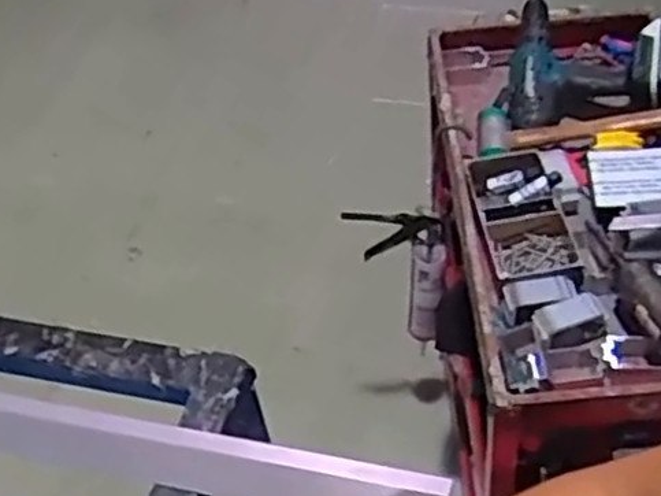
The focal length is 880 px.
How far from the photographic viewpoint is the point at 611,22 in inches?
49.74

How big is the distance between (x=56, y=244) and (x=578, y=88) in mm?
1289

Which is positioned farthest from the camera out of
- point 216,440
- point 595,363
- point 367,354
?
point 367,354

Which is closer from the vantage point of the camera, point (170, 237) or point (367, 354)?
point (367, 354)

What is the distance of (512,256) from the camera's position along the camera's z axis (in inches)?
42.30

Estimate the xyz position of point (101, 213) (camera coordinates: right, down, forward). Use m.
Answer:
(-0.521, -0.080, 2.045)

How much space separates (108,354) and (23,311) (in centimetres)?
125.2

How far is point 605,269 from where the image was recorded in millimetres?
1054

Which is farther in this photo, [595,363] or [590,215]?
[590,215]

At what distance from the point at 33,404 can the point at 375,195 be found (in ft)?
3.082

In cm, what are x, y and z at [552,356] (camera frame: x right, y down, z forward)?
(24.7, 12.1, 97.3)

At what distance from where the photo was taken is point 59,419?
0.814 metres

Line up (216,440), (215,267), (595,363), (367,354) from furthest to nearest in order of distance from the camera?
(215,267)
(367,354)
(595,363)
(216,440)

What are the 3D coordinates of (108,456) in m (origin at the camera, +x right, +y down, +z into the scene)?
(-0.198, 0.187, 0.803)

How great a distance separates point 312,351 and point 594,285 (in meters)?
0.801

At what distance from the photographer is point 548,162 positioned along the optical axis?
111.5 cm

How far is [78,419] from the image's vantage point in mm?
819

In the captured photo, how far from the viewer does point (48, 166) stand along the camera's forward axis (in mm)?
2256

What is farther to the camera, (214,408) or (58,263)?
(58,263)

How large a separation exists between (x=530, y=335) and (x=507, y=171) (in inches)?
9.84

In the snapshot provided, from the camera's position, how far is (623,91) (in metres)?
1.166

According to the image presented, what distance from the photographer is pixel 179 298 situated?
6.653 ft

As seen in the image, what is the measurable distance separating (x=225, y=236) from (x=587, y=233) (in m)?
1.113
